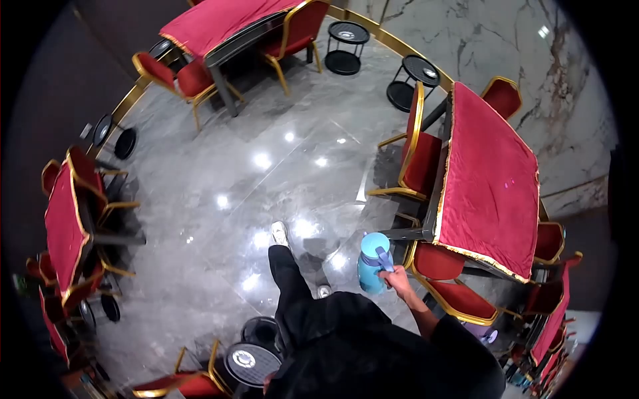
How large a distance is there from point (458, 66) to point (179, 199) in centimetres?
260.0

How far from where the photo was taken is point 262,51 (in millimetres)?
1488

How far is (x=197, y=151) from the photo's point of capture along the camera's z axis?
1.433 metres

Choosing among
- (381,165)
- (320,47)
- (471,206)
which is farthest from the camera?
(320,47)

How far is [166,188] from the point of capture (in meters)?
1.339

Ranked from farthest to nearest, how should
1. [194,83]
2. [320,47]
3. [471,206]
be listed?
[320,47] → [194,83] → [471,206]

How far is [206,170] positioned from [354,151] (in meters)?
1.136

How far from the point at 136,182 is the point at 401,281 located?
1.991 metres

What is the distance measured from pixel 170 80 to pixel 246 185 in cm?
96.6

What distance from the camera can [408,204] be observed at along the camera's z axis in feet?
4.702

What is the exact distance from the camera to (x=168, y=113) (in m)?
1.421

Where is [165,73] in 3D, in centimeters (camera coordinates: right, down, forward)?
(-99.3, -83.5, 93.5)

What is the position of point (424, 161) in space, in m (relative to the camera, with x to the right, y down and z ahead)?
(0.664, -0.208, 1.063)

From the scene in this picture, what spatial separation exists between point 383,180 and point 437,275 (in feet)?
2.628

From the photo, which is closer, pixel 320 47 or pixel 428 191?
pixel 428 191

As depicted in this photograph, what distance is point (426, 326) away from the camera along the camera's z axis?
0.364m

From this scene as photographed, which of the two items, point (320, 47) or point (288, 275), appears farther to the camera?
point (320, 47)

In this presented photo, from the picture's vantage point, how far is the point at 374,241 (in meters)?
0.583

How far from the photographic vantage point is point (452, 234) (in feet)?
2.252

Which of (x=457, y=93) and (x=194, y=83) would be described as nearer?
(x=457, y=93)

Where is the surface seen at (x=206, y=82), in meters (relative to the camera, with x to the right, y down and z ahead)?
(-0.724, -0.791, 1.117)

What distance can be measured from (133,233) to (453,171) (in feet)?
7.733

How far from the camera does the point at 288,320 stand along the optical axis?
51.8cm
